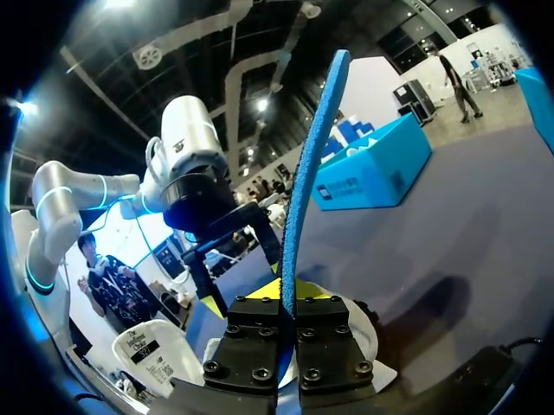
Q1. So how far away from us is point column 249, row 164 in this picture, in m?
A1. 7.377 metres or so.

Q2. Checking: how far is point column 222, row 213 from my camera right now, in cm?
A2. Around 20.9 centimetres.

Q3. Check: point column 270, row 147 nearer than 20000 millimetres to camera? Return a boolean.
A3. true

